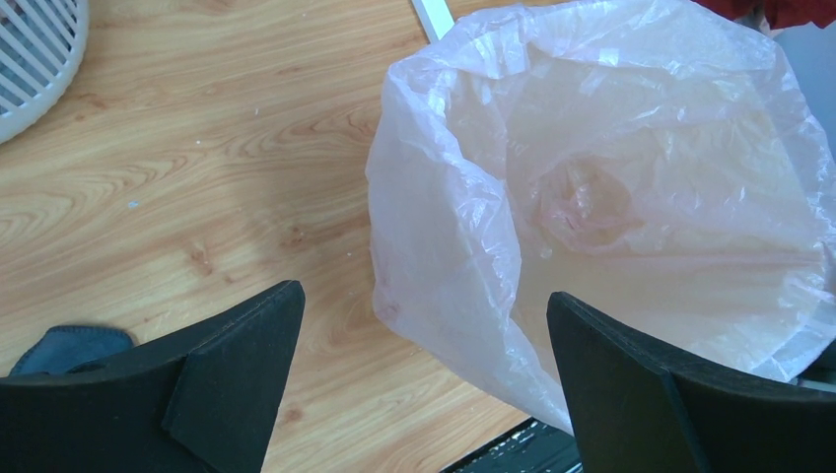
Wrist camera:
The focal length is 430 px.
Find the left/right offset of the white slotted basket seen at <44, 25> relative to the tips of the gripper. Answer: 28.7 cm to the left.
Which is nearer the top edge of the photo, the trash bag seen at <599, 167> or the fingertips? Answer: The trash bag seen at <599, 167> is closer to the top edge than the fingertips.
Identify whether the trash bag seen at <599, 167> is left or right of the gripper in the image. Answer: The answer is right.
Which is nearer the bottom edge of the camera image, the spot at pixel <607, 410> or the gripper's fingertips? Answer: The spot at pixel <607, 410> is nearer the bottom of the camera image than the gripper's fingertips.
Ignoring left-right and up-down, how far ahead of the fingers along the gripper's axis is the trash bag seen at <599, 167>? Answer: 17.6 cm forward.
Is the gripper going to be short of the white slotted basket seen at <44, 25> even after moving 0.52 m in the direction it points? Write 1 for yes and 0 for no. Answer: 0
